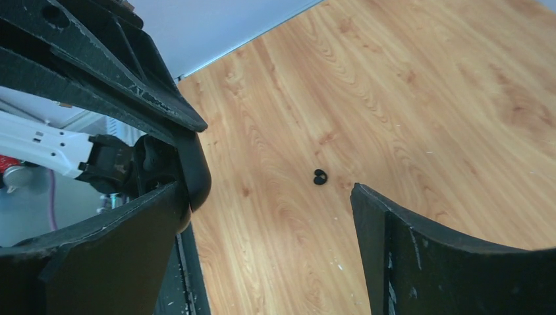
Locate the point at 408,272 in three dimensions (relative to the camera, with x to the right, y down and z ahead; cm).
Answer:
(3.9, 3.4, 8.5)

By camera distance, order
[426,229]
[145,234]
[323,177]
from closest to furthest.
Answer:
[426,229], [145,234], [323,177]

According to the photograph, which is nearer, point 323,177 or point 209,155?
point 323,177

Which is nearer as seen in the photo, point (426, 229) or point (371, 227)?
point (426, 229)

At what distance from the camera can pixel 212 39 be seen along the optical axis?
70.5cm

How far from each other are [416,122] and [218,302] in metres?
0.426

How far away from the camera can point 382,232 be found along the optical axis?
105mm

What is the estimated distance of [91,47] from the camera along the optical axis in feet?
0.409

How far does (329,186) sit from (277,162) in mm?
104

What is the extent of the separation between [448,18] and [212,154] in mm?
513

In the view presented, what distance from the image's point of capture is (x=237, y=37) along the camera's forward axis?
2.272ft

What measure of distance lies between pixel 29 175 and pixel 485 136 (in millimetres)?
946

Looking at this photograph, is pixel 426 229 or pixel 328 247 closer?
pixel 426 229

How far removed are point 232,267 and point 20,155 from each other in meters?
0.346

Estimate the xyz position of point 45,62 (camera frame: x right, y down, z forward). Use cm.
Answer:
(-10.4, -4.2, 12.3)

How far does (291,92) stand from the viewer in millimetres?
561

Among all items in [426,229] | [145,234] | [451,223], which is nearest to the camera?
[426,229]

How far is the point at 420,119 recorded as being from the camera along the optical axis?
0.458m

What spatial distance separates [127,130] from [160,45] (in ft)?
0.716

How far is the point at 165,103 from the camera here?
0.147 m

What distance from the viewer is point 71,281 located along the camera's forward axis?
0.069m

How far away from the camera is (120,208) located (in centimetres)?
10.5

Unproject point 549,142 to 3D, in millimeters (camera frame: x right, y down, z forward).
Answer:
(374, -21, 389)
